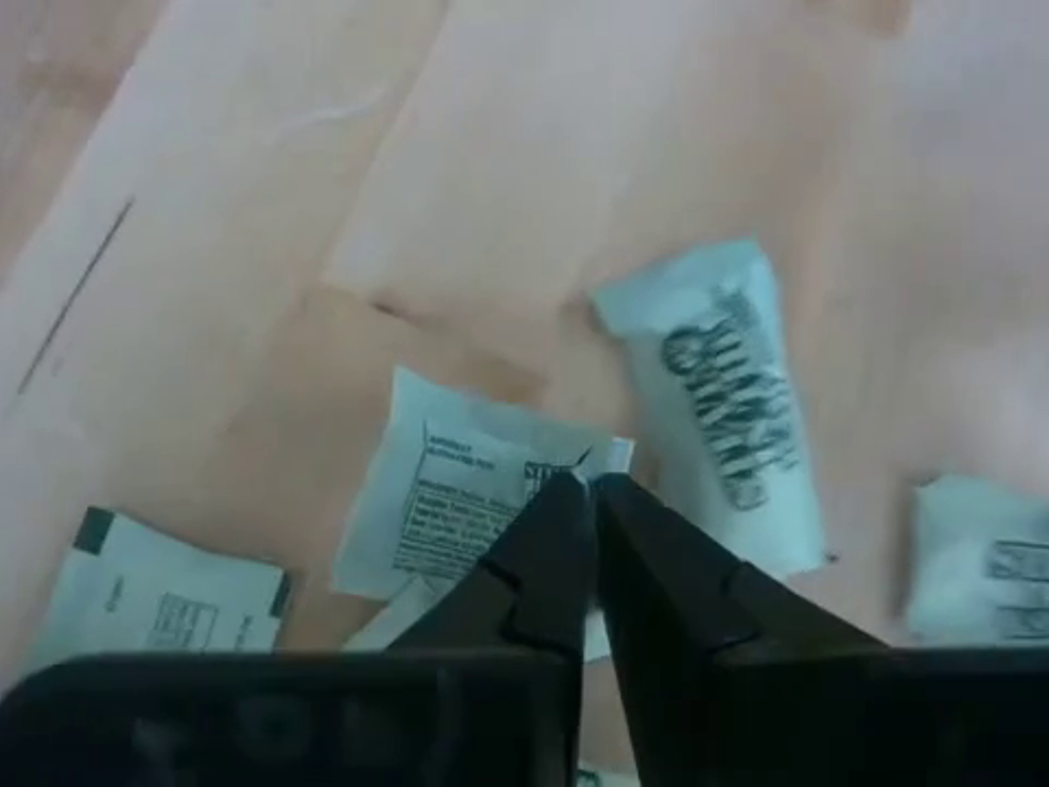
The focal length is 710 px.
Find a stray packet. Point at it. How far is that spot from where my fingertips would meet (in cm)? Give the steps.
Where the fingertips would meet: pixel (607, 511), depth ≈ 10.9 cm
Stray packet: pixel (689, 313), depth ≈ 12.3 cm
Ahead = object depth - fingertip depth = 12.3 - 10.9 = 1.4 cm
Right of the fingertips ≈ 1.6 cm
Down from the fingertips ≈ -3.2 cm
Straight-line distance = √(ahead² + right² + down²) = √(1.4² + 1.6² + (-3.2)²) = 3.8 cm
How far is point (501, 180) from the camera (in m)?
0.128
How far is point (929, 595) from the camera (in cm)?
12.0
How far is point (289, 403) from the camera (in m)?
0.116
